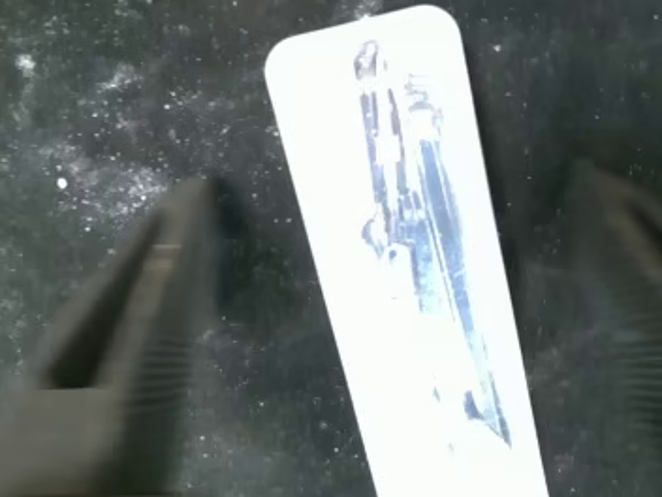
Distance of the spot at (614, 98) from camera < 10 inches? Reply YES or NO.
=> YES.
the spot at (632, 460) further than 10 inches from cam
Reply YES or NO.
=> NO.
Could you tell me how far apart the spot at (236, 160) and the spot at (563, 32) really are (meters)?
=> ~0.071 meters.
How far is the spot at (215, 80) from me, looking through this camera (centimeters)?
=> ~12.0 centimeters.
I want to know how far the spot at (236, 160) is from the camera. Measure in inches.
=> ~4.9 inches.
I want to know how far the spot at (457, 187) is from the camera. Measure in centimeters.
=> ~12.5 centimeters.
